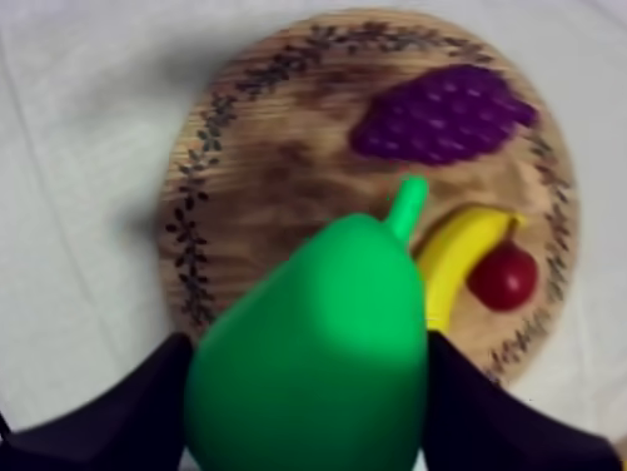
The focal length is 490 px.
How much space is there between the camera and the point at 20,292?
296mm

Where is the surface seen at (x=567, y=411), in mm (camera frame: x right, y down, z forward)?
(223, 155, 366)

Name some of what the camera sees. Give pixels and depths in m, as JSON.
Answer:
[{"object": "green pear", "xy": [316, 352], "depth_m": 0.100}, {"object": "round wooden board", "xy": [264, 175], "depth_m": 0.311}]

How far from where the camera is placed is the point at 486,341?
0.337m

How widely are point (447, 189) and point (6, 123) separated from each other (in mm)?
314

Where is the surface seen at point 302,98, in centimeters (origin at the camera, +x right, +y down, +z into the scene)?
(-0.7, -8.9, 30.8)

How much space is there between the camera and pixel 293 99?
0.308 m

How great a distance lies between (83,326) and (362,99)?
245mm

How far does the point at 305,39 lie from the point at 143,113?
4.60 inches

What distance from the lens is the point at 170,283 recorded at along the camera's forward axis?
302 mm

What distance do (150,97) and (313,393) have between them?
0.847 ft

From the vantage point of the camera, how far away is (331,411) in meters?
0.098

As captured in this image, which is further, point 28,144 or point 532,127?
point 532,127

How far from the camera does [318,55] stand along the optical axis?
0.999 ft

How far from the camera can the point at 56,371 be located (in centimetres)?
30.4

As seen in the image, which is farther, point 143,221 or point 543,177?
point 543,177

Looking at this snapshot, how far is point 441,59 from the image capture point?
0.316 metres
